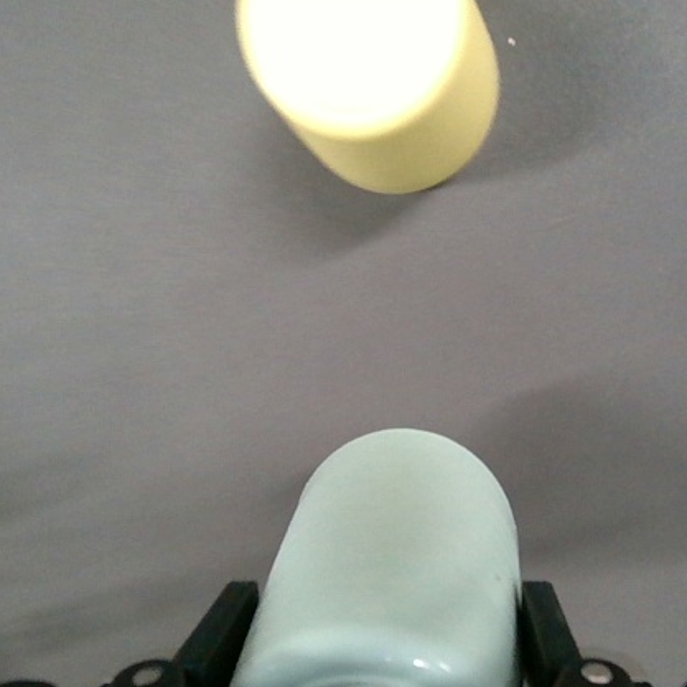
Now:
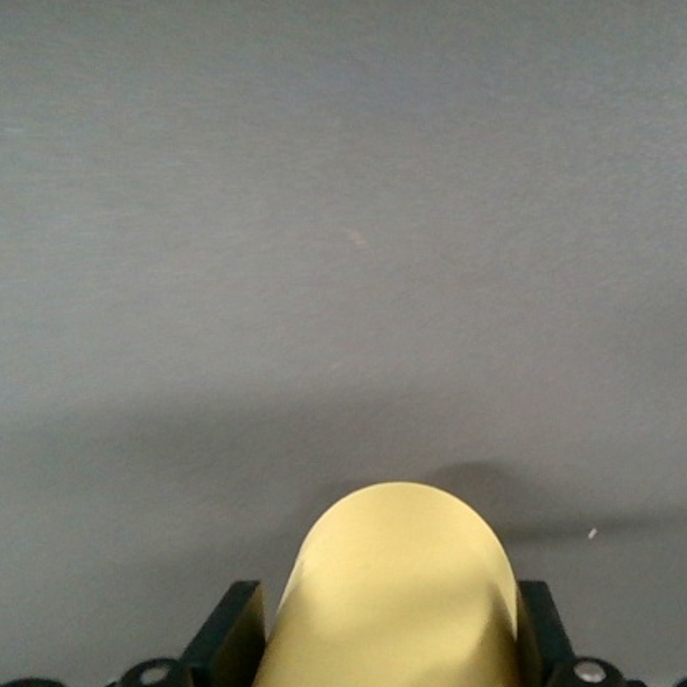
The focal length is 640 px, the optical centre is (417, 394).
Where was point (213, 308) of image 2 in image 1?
out of view
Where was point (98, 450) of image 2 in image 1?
[66, 76]
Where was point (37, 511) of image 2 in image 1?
[27, 152]
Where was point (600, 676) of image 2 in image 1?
on the gripper
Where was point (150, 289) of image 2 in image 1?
out of view
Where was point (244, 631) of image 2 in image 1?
on the gripper
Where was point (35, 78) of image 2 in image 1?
out of view
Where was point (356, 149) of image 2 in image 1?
out of view
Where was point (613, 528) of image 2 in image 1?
[530, 31]
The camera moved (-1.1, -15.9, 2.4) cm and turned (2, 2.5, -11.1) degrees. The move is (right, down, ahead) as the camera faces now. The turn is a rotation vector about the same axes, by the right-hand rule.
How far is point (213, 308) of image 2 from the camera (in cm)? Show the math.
Same point in image 1: out of view, so can't triangulate
Estimated depth ≈ 20.6 cm
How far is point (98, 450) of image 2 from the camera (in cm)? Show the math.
Same point in image 1: (66, 76)
Lens distortion: small
With the camera's turn undone = (66, 76) rotated by (-2, -2.5, 11.1) degrees = (103, 32)
Parallax in y = 32 - 450 = -418 px
Pixels from centre = 32 - 394 = -362 px
Depth = (focal length · move down - pixels from centre · move ahead) / parallax = (640 · (-15.9) - (-362) · 2.4) / (-418) = (-10176 - (-868.8)) / (-418) = -9307.2 / (-418) = 22.3 cm
